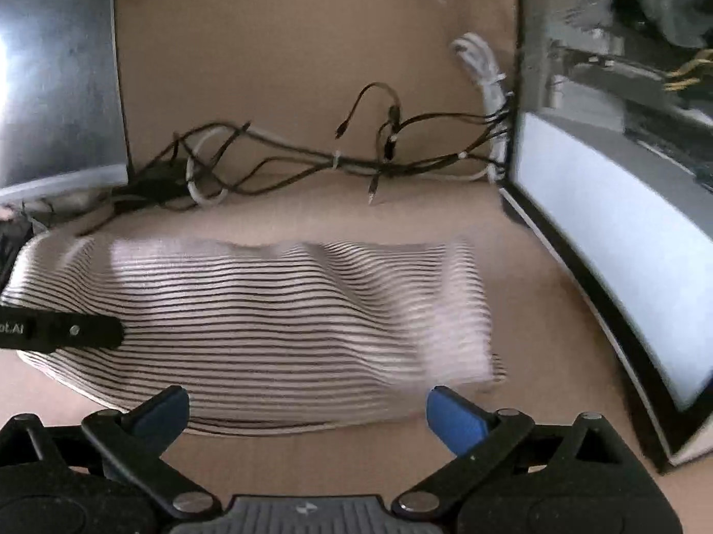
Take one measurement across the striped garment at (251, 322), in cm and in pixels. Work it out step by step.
Real span ≈ 10.3 cm
Endpoints: (247, 434), (255, 247)
Span in pixels = √((255 - 247)² + (434 - 247)²) = 187 px
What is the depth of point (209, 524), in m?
0.050
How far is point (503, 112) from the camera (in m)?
0.379
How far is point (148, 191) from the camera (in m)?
0.440
